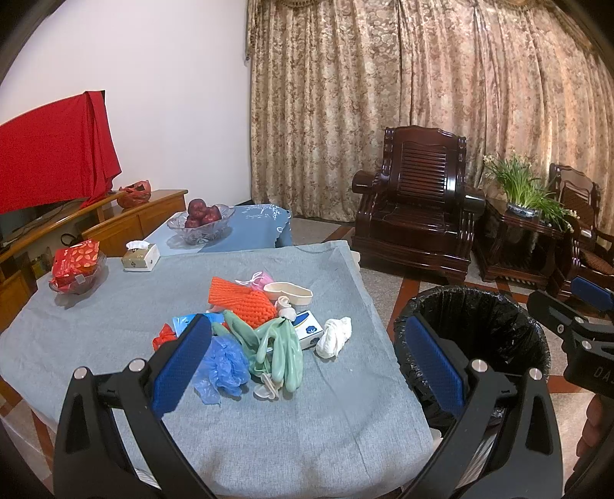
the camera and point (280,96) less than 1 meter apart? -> no
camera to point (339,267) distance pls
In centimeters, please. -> 57.8 centimeters
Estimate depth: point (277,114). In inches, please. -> 88.9 inches
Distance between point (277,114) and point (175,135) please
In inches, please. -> 44.9 inches
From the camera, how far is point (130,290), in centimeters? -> 52.5 centimeters
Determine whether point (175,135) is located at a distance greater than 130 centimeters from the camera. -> yes
